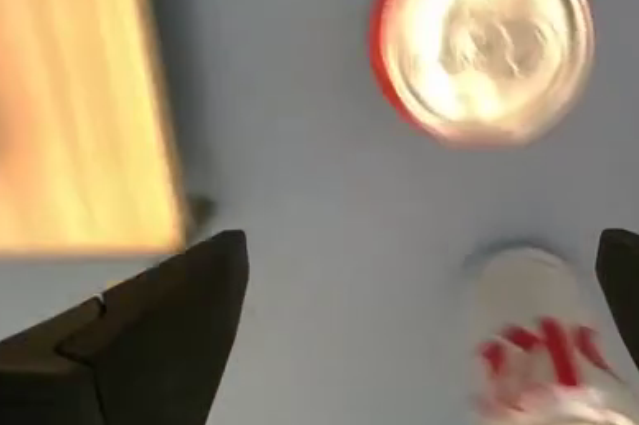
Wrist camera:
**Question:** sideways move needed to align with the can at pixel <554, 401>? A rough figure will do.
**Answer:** Looks like 6 cm to the right.

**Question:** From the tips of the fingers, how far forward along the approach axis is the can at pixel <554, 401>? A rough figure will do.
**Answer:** 5 cm forward.

